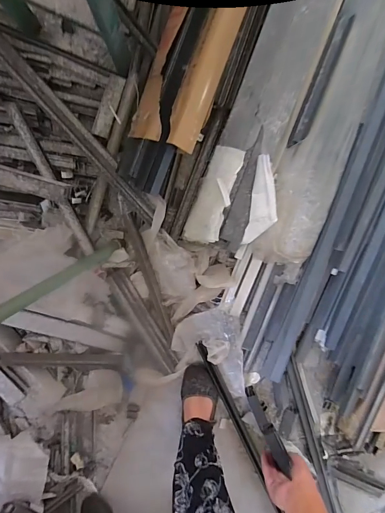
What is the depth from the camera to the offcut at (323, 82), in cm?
71.9
